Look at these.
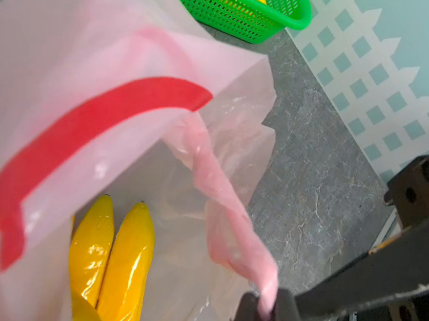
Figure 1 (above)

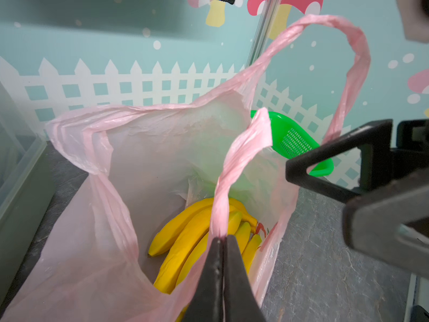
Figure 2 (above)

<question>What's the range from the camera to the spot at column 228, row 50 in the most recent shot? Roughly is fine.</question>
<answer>The depth is 64 cm.</answer>
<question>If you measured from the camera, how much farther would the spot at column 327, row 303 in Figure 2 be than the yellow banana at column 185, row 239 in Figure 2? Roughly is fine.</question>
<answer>Looks like 5 cm.</answer>
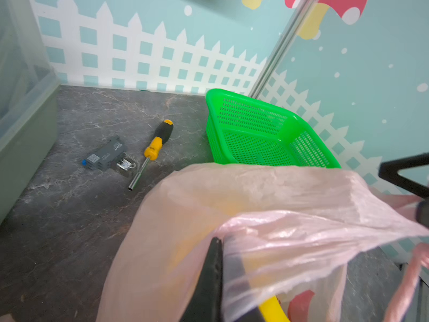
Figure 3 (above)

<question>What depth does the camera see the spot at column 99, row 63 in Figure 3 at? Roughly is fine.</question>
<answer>Its depth is about 44 cm.</answer>
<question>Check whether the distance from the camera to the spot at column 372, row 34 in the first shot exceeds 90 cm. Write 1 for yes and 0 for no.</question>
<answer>0</answer>
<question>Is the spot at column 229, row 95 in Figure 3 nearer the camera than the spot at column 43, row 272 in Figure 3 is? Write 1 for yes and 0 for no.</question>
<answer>0</answer>
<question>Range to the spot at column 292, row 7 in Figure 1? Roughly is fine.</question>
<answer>I'd estimate 57 cm.</answer>
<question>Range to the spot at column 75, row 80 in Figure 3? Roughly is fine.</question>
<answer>Roughly 44 cm.</answer>
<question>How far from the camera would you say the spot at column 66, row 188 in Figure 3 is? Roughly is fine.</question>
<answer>Estimated at 28 cm.</answer>
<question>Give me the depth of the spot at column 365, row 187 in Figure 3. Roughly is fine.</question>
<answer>The spot at column 365, row 187 in Figure 3 sits about 14 cm away.</answer>
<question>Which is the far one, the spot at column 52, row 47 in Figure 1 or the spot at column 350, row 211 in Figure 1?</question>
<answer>That's the spot at column 350, row 211 in Figure 1.</answer>
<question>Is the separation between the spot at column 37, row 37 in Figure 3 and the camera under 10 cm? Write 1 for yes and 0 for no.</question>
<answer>0</answer>
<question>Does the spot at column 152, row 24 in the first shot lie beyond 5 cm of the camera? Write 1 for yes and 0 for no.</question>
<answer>1</answer>
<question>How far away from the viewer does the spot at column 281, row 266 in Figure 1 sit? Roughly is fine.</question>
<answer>43 cm, roughly.</answer>
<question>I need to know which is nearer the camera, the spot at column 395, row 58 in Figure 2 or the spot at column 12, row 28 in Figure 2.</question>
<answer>Pretty sure it's the spot at column 12, row 28 in Figure 2.</answer>
